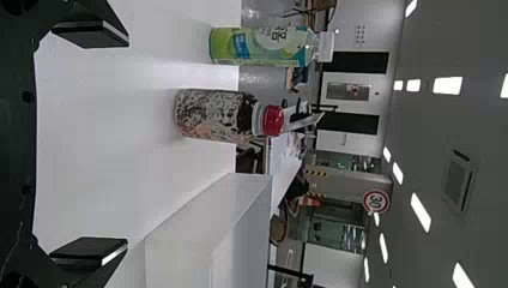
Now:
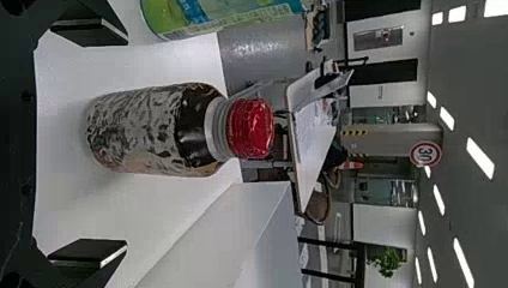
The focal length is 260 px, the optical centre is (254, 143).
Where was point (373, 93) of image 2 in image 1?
[337, 139]
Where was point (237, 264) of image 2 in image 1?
[241, 210]
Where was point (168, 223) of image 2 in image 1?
[192, 182]
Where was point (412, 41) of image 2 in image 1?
[376, 100]
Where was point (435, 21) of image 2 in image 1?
[396, 86]
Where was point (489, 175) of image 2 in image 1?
[426, 228]
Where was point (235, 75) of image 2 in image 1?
hidden
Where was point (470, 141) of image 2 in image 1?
[414, 195]
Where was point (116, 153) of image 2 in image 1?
[195, 120]
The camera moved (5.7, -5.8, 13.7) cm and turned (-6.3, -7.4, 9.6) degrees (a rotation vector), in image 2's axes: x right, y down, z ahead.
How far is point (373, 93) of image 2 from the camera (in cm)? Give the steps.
Same point in image 1: (337, 139)
Lens distortion: small
Without the rotation = (337, 139) rotated by (6.3, 7.4, -9.6) degrees = (372, 92)
Disparity in x = 372 − 373 = -1 px, too small to triangulate
Depth by eye ≈ 1031.3 cm
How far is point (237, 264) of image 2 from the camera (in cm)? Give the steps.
Same point in image 1: (241, 210)
Lens distortion: small
Without the rotation = (241, 210) rotated by (6.3, 7.4, -9.6) degrees = (283, 179)
Disparity in y = 179 − 264 = -85 px
Pixels from centre = 179 − 143 = 36 px
Depth = (focal length × move down − pixels from centre × move ahead) / disparity = (260 × (-5.8) − 36 × 13.7) / (-85) = (-1508 − 493.2) / (-85) = -2001.2 / (-85) = 23.5 cm
